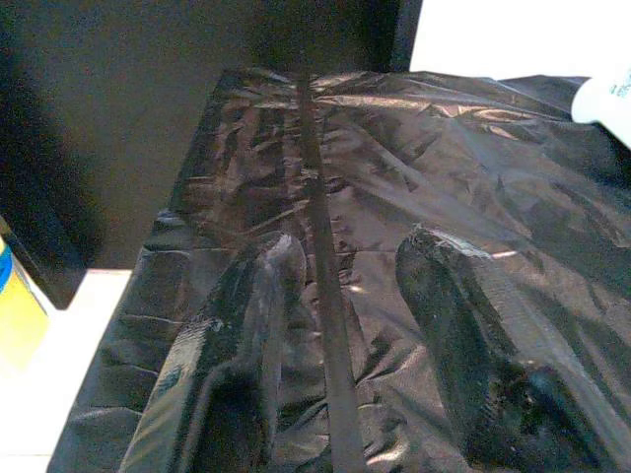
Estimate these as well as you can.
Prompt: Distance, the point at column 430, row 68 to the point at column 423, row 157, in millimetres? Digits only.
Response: 402

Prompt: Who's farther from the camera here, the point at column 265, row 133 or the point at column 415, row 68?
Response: point at column 415, row 68

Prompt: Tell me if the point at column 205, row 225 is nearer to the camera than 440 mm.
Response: yes

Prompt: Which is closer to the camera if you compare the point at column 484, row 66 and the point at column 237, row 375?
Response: point at column 237, row 375

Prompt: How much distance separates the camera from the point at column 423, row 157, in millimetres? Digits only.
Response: 372

